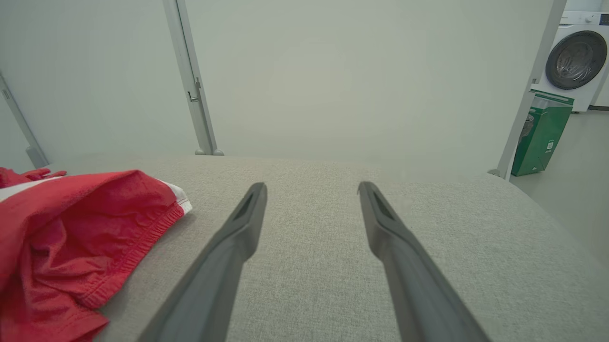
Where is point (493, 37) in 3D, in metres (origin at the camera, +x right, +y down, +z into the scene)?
(0.434, -0.311, 0.520)

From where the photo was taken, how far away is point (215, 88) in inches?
29.11

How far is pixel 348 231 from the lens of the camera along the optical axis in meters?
0.27

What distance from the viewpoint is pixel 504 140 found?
2.030 ft

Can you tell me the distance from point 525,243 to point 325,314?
0.24 meters

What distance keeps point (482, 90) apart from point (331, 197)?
1.752ft

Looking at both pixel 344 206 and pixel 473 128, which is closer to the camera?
pixel 344 206

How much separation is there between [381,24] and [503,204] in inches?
18.88

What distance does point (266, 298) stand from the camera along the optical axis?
0.20 metres

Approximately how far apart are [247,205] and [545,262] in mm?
318

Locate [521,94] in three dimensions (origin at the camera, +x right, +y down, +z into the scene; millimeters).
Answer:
(536, -191, 559)

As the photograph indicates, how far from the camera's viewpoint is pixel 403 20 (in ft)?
1.79

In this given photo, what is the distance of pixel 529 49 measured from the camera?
0.51 metres

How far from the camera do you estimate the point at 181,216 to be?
0.27 metres

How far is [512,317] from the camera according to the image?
18.4cm

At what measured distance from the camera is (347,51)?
1.994 ft

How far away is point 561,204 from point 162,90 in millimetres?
1595

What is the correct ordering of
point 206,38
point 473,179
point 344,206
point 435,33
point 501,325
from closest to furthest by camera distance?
point 501,325
point 344,206
point 473,179
point 435,33
point 206,38

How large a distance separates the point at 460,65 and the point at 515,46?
118 mm

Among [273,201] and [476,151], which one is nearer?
[273,201]

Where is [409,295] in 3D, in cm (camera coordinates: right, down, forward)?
(2.7, 3.2, 6.0)

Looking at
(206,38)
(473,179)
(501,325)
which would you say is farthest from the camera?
(206,38)
